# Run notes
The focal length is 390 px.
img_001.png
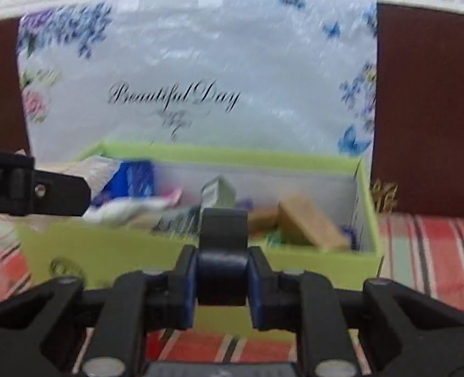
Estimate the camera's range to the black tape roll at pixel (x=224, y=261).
12.7 centimetres

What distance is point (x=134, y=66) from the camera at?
45.6 centimetres

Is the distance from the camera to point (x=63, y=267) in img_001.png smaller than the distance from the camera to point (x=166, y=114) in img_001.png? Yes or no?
yes

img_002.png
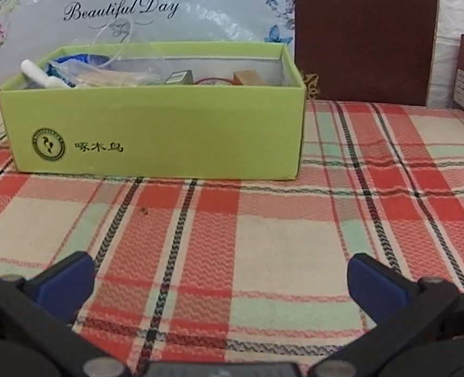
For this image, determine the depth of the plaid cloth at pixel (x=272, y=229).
29.1 centimetres

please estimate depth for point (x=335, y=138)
42.0 centimetres

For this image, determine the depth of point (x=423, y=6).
45.8 centimetres

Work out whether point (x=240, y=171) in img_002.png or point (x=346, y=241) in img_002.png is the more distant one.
point (x=240, y=171) in img_002.png

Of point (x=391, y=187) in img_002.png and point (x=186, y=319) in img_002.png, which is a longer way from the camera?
point (x=391, y=187) in img_002.png

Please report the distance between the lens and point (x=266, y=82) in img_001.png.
42.7 centimetres

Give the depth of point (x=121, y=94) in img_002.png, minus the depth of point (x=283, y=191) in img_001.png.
-8.1 centimetres

